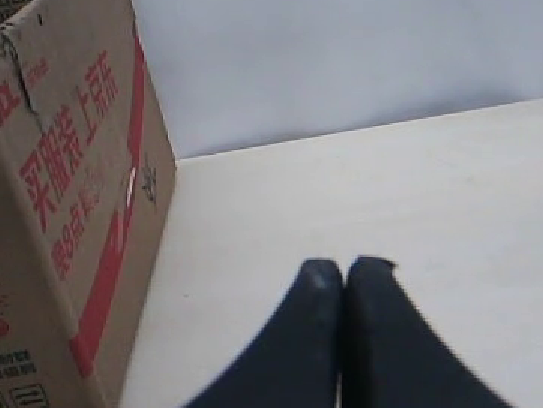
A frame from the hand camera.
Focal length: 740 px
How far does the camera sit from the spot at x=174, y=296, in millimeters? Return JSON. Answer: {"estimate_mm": 515}
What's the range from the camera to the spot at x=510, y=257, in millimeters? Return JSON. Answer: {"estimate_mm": 481}
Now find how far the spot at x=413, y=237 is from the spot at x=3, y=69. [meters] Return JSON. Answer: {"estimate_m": 0.29}
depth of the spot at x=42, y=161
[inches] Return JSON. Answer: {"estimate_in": 15}
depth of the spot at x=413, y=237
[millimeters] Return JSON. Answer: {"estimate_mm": 520}
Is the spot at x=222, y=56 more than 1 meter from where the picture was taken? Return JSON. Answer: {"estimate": false}
